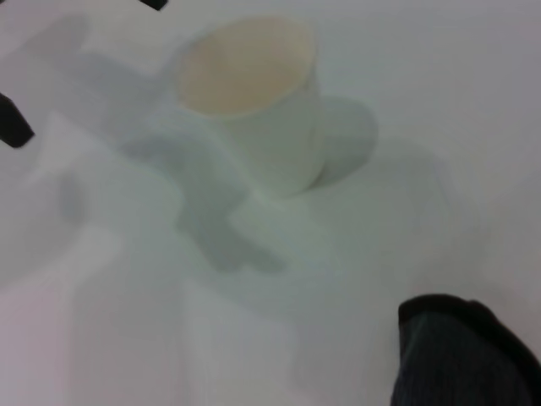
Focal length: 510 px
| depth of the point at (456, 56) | 33.8 cm. |
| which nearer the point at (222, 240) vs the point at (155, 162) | The point at (222, 240). |
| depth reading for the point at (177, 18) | 45.6 cm. |
